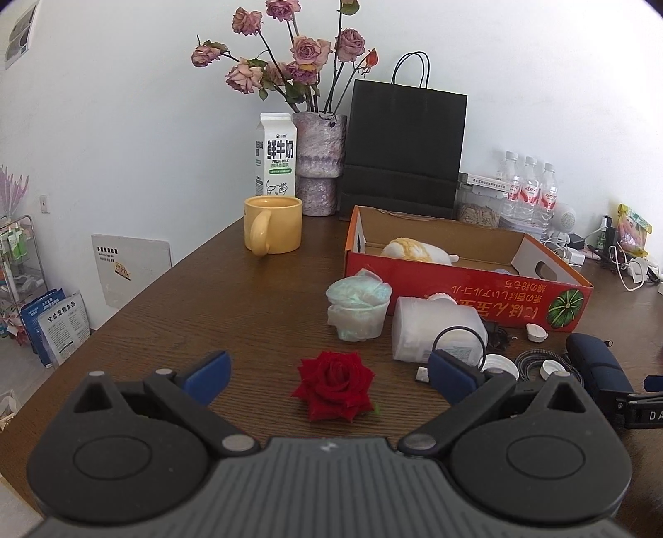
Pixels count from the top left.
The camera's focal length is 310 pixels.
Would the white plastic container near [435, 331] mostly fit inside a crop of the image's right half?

Yes

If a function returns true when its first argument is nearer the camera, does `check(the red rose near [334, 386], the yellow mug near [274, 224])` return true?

Yes

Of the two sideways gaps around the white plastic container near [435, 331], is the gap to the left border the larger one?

Yes

